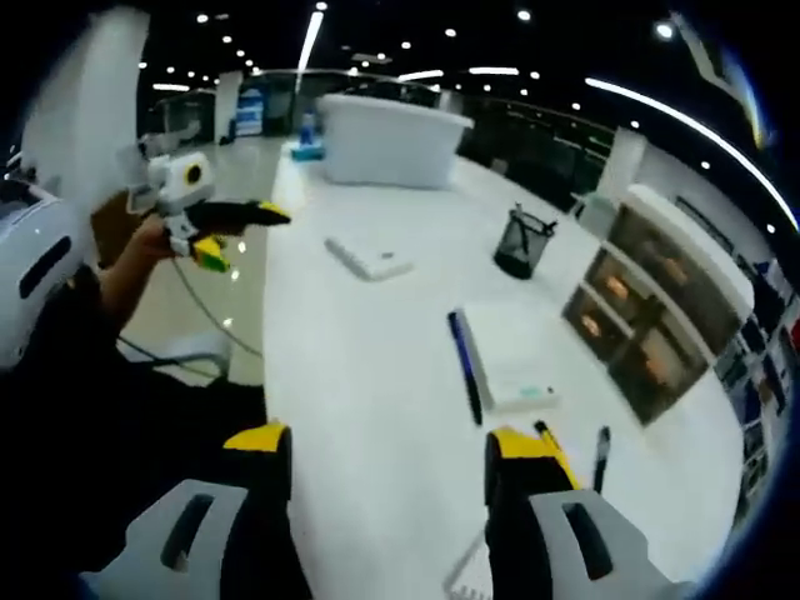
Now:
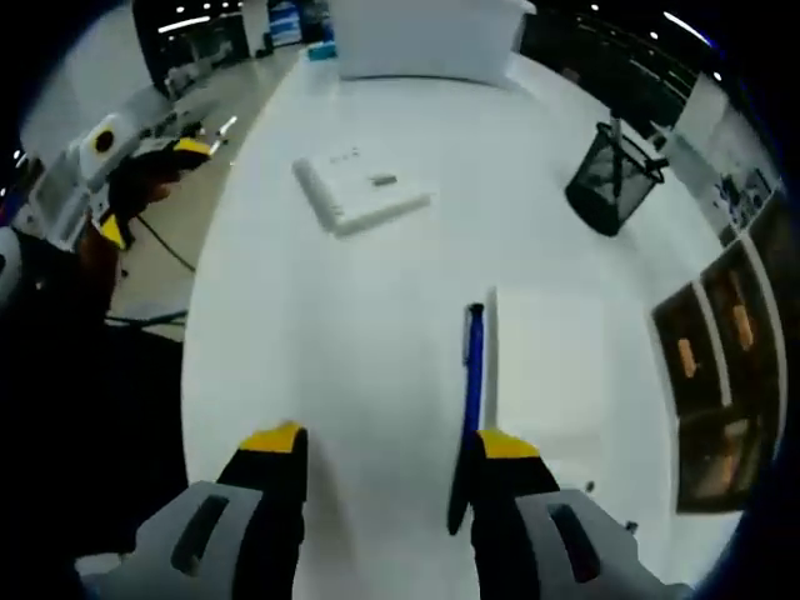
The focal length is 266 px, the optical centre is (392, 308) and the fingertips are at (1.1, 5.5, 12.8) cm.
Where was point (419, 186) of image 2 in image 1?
[407, 258]
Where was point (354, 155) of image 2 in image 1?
[365, 239]
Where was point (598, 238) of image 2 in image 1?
[519, 281]
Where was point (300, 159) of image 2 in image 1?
[330, 236]
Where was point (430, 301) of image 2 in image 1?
[426, 315]
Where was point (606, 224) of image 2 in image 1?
[523, 273]
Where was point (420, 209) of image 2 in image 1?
[409, 272]
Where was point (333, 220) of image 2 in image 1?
[365, 272]
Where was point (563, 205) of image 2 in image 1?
[493, 266]
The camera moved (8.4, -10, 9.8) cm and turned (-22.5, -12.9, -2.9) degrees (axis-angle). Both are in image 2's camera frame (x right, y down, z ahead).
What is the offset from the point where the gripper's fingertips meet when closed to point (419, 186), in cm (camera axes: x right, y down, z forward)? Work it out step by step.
Match in image 1: (407, 258)
Lens distortion: small
Corrected for the turn = (407, 258) rotated by (22.5, 12.9, 2.9) degrees = (484, 131)
Disparity in x = 484 - 419 = 65 px
Pixels from centre = 484 - 392 = 92 px
Depth = (focal length · move right - pixels from centre · move ahead) / disparity = (266 · 8.4 - 92 · 9.8) / 65 = (2234.4 - 901.6) / 65 = 1332.8 / 65 = 20.5 cm
Right of the camera ≈ 2.2 cm
Down from the camera ≈ -10.2 cm
From the fingertips = (right, down, depth) - fingertips = (2.2, -10.2, 20.5) - (1.1, 5.5, 12.8) = (1.1, -15.7, 7.7) cm
Would the fingertips close on that exact spot? no
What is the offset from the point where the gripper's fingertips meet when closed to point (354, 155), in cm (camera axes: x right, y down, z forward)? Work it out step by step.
Match in image 1: (365, 239)
Lens distortion: large, but it mostly cancels out here
Corrected for the turn = (365, 239) rotated by (22.5, 12.9, 2.9) degrees = (434, 106)
Disparity in x = 434 - 354 = 80 px
Pixels from centre = 434 - 392 = 42 px
Depth = (focal length · move right - pixels from centre · move ahead) / disparity = (266 · 8.4 - 42 · 9.8) / 80 = (2234.4 - 411.6) / 80 = 1822.8 / 80 = 22.8 cm
Right of the camera ≈ -3.8 cm
Down from the camera ≈ -15.1 cm
From the fingertips = (right, down, depth) - fingertips = (-3.8, -15.1, 22.8) - (1.1, 5.5, 12.8) = (-4.9, -20.6, 10.0) cm
Would the fingertips close on that exact spot? no
